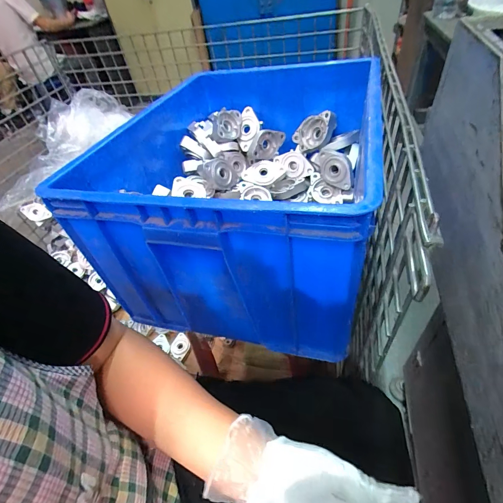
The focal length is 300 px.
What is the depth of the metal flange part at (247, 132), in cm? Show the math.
Opposite edges: (250, 106), (244, 152)
True size ≈ 10.9 cm
Size in pixels = √((250 - 244)² + (152 - 106)²) = 46 px
Distance = focal length × true size / size in pixels = 300 × 10.9 / 46 = 71.1 cm
